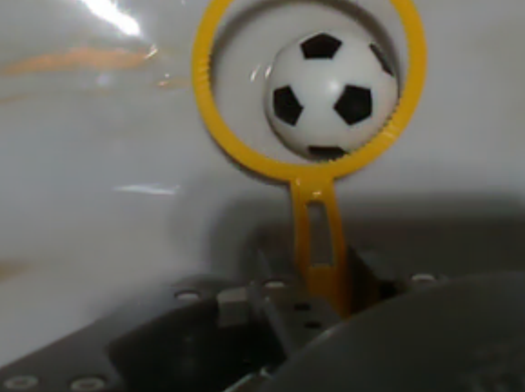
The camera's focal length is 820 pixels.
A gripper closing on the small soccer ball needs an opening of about 0.036 meters.
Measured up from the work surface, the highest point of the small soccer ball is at 0.034 meters.
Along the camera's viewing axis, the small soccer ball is 0.208 meters out.
